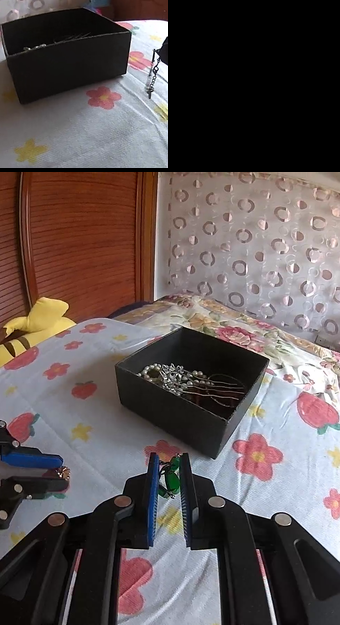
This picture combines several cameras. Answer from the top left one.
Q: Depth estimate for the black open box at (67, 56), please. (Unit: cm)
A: 17.7 centimetres
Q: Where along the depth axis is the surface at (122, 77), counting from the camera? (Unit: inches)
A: 8.8 inches
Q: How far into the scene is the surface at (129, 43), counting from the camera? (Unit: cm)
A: 19.9 centimetres
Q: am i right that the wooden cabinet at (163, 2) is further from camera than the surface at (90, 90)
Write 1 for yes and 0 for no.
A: 1
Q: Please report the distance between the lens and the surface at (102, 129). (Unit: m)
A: 0.159 metres
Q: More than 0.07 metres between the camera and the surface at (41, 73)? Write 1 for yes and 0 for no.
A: 1
